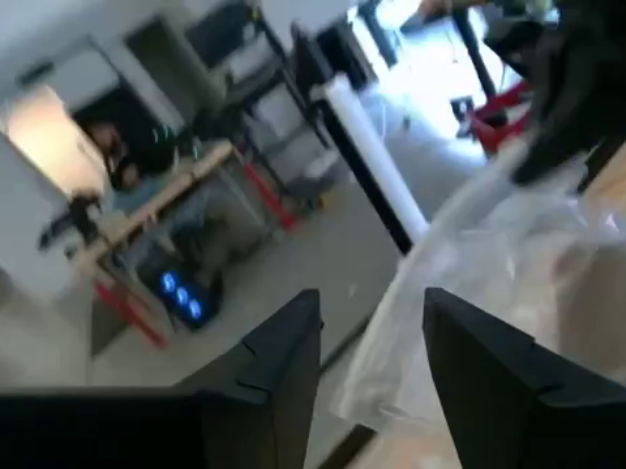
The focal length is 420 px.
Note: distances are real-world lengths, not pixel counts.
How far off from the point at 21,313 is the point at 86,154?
151.3 cm

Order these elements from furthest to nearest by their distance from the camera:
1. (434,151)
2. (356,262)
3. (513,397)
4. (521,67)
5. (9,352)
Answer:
1. (9,352)
2. (434,151)
3. (356,262)
4. (521,67)
5. (513,397)

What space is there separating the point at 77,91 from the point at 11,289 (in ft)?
5.861

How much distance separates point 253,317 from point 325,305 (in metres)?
0.603

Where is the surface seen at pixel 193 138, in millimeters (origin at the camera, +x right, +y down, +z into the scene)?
(-954, -769, 3432)

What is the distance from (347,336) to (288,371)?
79.58 inches

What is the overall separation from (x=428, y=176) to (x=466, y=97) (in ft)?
3.277

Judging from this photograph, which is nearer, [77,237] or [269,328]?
[269,328]

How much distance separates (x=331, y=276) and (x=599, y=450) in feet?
8.222

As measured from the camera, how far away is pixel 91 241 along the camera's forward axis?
2538 mm

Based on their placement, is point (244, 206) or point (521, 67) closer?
point (521, 67)

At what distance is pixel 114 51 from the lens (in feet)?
11.758

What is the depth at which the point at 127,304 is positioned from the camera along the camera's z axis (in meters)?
2.856

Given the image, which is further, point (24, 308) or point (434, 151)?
point (24, 308)

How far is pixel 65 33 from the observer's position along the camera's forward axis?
11.404ft

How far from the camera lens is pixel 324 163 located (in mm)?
3883

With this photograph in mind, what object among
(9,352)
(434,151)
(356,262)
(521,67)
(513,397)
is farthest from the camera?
(9,352)

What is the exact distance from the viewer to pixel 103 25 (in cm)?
353.8

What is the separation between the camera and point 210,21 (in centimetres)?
310.3

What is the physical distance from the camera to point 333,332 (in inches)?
82.83

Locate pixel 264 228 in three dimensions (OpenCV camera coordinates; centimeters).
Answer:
(-42.9, -5.1, 377.1)

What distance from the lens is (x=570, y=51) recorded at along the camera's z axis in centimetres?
23.2

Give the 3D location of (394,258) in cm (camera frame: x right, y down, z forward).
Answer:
(45.3, 13.4, 231.4)
